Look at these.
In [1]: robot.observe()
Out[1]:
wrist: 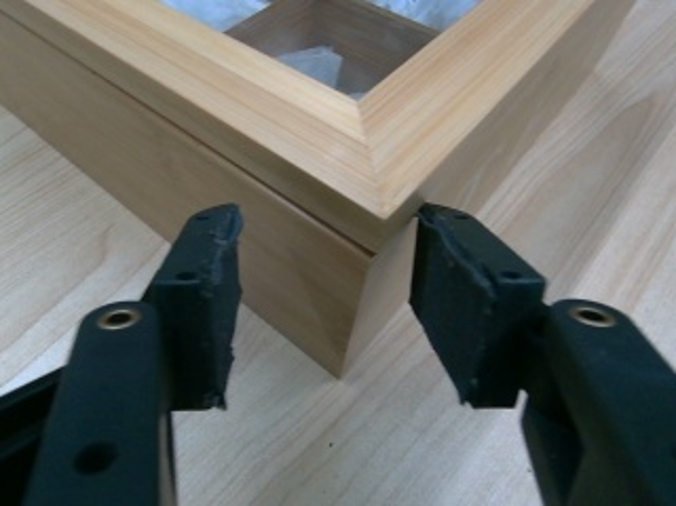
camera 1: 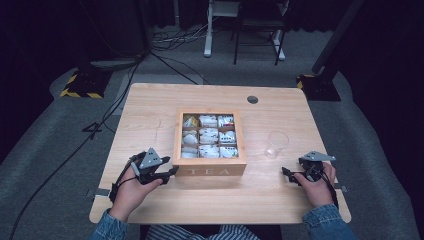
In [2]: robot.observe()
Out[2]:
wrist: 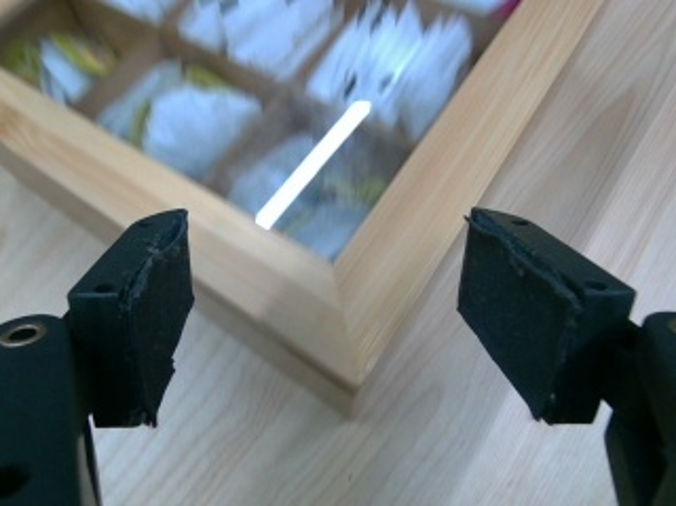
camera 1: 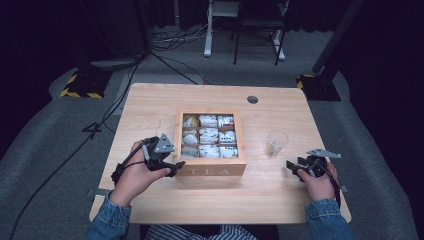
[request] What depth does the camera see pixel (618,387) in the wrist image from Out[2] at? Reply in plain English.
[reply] That's 76 mm.
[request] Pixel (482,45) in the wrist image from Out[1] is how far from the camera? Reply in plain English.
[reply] It's about 117 mm away.
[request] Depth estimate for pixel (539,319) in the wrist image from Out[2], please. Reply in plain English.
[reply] Close to 83 mm.
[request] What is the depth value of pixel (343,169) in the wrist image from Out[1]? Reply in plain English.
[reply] Approximately 96 mm.
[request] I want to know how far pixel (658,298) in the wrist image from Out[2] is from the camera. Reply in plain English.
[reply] Close to 211 mm.
